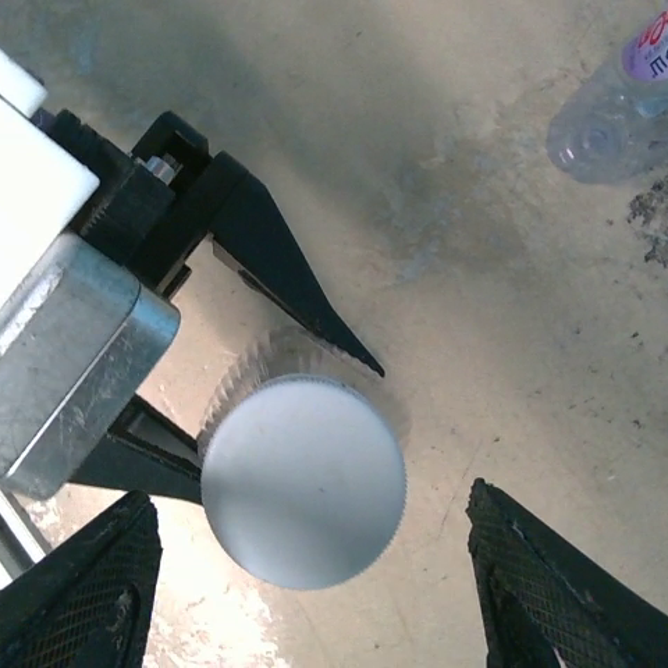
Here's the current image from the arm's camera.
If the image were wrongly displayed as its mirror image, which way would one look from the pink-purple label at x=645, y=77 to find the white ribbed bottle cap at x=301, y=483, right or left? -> right
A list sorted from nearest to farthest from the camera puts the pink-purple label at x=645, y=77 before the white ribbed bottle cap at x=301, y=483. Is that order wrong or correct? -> wrong
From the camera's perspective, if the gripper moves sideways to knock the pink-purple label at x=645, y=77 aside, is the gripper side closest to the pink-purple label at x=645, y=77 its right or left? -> right
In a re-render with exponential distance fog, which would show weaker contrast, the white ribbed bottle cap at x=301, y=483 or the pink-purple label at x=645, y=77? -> the pink-purple label
